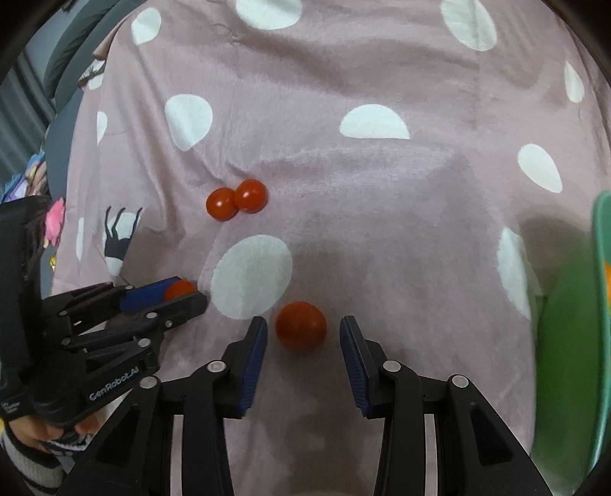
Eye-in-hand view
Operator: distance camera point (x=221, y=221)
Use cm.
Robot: It's about 20.7 cm away.
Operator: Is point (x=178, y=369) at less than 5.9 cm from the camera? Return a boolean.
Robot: False
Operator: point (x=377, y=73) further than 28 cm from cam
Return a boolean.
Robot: False
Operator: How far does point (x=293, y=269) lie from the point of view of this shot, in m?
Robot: Maybe 0.162 m.
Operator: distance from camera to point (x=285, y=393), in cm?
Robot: Point (x=285, y=393) sits about 11.8 cm away.
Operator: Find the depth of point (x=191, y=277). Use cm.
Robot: I'd estimate 18.4 cm.
